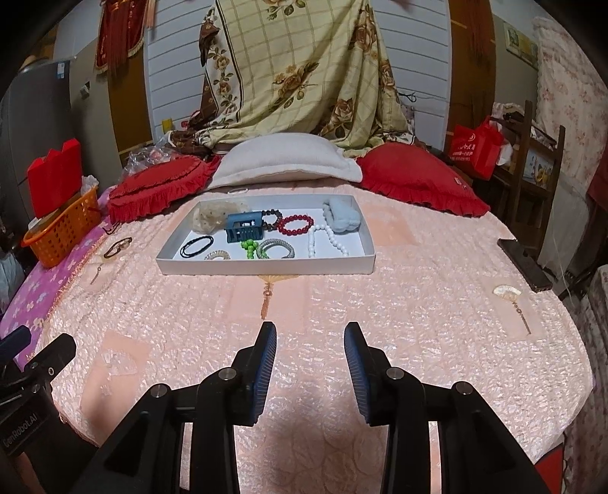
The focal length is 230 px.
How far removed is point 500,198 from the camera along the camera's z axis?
0.824m

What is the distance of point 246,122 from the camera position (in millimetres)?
918

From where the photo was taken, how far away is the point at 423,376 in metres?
0.209

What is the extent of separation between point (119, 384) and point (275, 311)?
0.747 feet

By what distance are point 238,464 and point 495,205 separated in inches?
53.06

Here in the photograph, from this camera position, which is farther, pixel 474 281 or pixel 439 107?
pixel 439 107

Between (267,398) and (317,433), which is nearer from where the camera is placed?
(317,433)

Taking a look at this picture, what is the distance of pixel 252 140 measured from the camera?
0.614 m

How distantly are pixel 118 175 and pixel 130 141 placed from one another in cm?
27.9

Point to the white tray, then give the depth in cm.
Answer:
(266,268), 32.7 cm

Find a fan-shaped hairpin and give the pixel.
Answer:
(511, 298)

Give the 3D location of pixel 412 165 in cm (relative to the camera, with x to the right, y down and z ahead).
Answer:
(28.1, -27.8, 53.0)

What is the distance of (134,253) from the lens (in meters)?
0.381

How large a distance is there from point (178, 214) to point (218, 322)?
1.076ft

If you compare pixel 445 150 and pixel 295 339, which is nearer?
pixel 295 339

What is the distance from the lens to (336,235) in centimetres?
40.5

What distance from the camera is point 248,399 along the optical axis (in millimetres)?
68

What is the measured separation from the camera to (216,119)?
939mm

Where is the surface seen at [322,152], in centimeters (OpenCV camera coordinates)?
(4.0, -29.9, 54.4)
